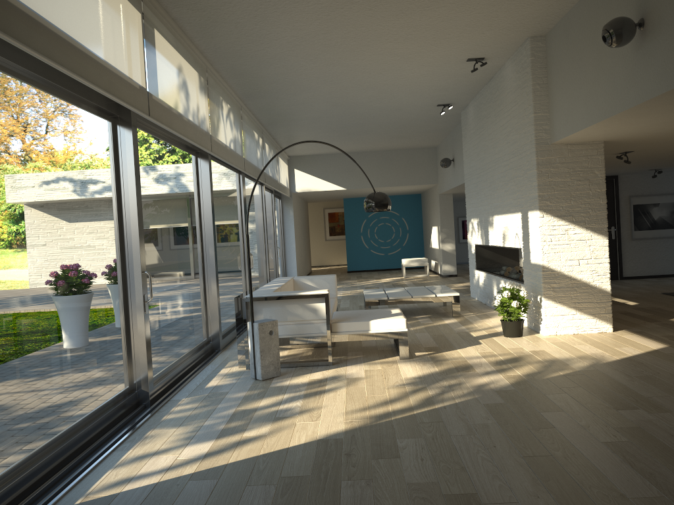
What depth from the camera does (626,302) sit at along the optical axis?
315 inches

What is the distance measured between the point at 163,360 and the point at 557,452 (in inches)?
121

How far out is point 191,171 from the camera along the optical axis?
5.86 metres

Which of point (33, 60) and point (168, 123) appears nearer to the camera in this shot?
point (33, 60)

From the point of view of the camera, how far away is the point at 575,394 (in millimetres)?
3897

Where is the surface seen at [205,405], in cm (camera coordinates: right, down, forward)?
(-94, 114, 416)

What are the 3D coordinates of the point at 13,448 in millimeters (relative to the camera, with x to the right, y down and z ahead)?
(-1544, 973, 2785)

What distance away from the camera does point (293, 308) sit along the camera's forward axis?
5266 mm

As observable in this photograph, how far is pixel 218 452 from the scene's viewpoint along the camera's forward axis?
3.21m

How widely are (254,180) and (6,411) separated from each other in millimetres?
6616

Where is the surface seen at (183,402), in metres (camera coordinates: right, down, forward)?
(-1.12, 1.15, 4.26)

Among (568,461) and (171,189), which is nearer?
(568,461)

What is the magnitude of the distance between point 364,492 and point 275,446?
2.63 ft

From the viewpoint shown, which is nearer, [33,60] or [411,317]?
[33,60]

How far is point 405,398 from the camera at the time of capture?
4.05 metres

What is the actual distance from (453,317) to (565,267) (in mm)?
1898

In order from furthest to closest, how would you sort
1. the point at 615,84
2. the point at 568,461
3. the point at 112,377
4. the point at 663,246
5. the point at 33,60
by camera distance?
the point at 663,246
the point at 615,84
the point at 112,377
the point at 33,60
the point at 568,461

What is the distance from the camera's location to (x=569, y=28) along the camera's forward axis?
527cm

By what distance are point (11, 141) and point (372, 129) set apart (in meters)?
8.28

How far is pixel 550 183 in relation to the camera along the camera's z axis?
594 cm

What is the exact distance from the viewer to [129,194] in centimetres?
421

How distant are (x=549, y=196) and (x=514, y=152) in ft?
3.05

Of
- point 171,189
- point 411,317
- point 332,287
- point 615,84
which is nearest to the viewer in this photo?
point 615,84
